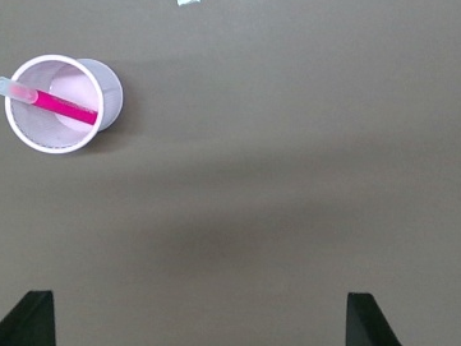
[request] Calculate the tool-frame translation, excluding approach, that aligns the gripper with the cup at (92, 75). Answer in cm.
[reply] left 11.6, up 7.4
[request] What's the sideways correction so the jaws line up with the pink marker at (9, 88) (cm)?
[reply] left 18.6
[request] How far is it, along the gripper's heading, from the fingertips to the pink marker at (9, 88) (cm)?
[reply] 27.3
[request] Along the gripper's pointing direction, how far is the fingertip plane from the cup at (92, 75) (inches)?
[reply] 11.2
